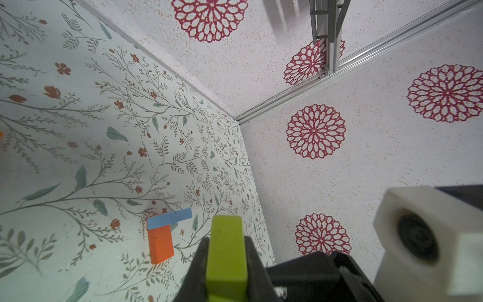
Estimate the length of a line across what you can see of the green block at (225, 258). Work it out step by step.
Real span ≈ 1.5 cm
Opposite edges: (207, 258), (245, 258)
Span in the image = 245 - 207 = 38 px
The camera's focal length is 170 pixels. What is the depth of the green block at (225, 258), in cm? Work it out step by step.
Depth = focal length * real span / span in the image = 170 * 1.5 / 38 = 6.7 cm
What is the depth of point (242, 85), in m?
0.64
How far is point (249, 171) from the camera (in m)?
0.69
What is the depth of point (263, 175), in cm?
74.1
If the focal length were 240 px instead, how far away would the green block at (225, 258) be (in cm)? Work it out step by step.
Depth = focal length * real span / span in the image = 240 * 1.5 / 38 = 9.5 cm
